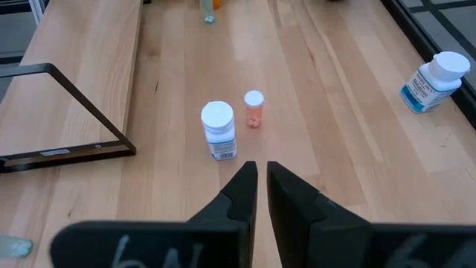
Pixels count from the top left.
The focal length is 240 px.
the blue label at (433, 82) left/right from fingers: Right 10.2 inches.
the white bottle at (219, 130) lateral offset: Left 1.3 inches.
the blue label at (433, 82) above/below tool axis (wrist cam): Up 0.2 inches.
the small pinkish-orange bottle at (253, 109) separation from fingertips: 9.0 inches.
